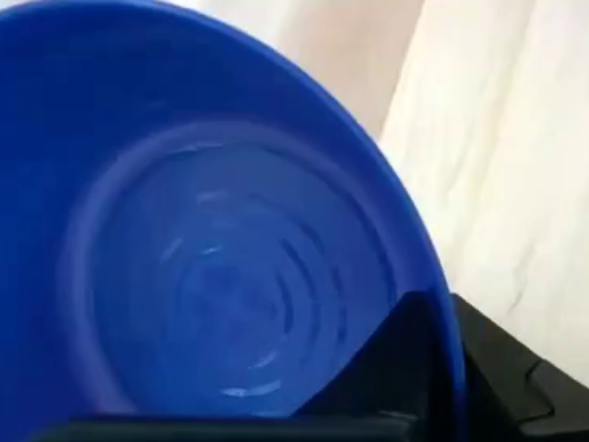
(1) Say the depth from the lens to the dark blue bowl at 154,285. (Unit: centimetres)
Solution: ~14.4 cm
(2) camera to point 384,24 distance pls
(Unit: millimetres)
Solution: ~215 mm
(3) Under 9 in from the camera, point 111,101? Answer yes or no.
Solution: yes
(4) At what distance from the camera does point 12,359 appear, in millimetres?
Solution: ~136 mm
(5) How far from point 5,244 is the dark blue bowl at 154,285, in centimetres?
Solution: ~3.5 cm
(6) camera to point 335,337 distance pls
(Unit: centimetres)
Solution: ~13.5 cm
